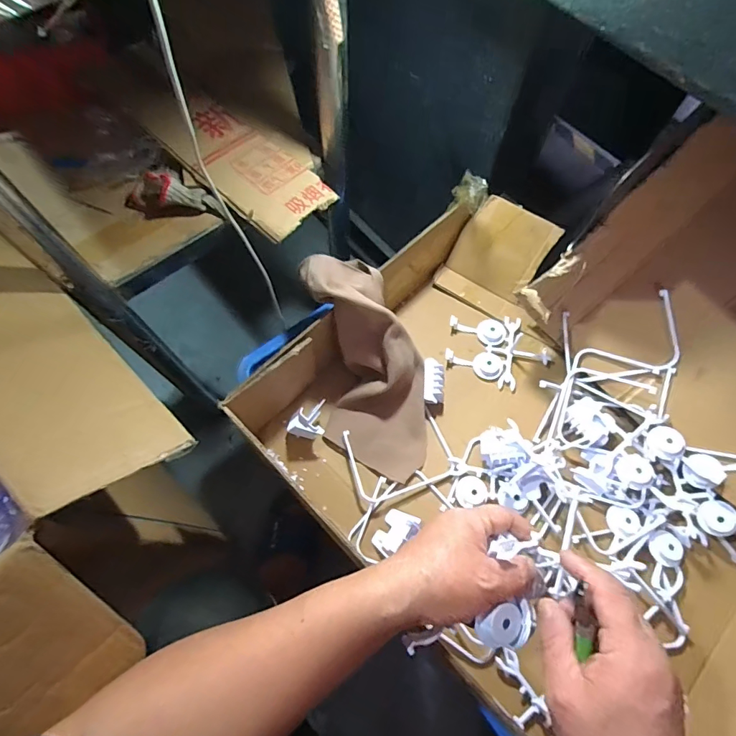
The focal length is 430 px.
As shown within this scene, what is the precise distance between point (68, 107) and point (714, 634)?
104.3 cm

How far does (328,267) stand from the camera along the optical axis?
53.3 centimetres

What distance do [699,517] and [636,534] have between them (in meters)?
0.080

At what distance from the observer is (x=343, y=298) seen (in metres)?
0.503

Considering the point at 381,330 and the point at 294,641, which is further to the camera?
the point at 381,330

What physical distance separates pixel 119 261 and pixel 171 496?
21.06 inches

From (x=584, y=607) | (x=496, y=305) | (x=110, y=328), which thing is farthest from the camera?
(x=496, y=305)

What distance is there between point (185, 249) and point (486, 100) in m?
0.405

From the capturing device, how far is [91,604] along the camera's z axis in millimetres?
306

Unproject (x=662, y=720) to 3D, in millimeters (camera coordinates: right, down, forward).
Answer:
(170, 203, 250)

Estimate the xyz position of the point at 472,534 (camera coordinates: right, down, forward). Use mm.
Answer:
(80, 128, 334)

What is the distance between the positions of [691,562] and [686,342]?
0.277m

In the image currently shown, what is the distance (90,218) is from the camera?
1.781ft

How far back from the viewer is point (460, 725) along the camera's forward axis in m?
0.736

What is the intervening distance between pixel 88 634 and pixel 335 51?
566 mm

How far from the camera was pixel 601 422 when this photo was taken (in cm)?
57.2

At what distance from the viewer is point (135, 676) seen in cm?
28.7

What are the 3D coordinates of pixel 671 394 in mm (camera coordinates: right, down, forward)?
(395, 34, 564)

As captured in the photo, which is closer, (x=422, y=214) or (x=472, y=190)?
(x=472, y=190)

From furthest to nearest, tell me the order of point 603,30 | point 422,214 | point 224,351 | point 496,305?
point 224,351 > point 422,214 > point 496,305 > point 603,30

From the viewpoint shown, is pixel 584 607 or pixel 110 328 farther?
pixel 110 328

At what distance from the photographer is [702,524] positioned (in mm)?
526

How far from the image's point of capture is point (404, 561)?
322 millimetres
